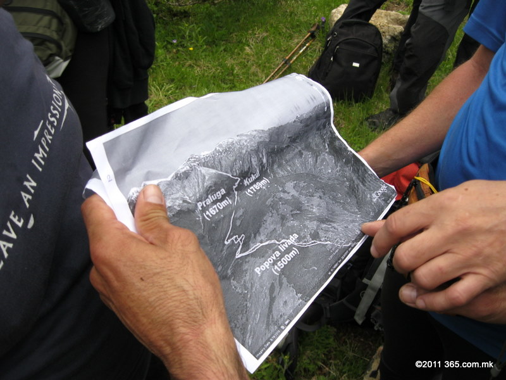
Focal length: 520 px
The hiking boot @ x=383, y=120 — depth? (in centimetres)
262.1
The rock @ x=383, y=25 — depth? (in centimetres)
316.0
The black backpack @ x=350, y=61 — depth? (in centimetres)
271.0
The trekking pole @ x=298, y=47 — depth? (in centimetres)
307.9
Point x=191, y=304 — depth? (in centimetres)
113.8
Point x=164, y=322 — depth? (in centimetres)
113.1
